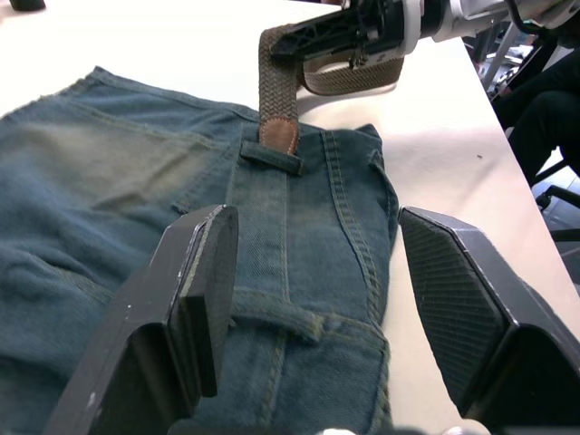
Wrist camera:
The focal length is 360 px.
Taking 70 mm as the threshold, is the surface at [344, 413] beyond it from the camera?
yep
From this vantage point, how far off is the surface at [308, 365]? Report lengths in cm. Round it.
17 cm
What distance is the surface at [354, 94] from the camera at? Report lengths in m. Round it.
0.42 m
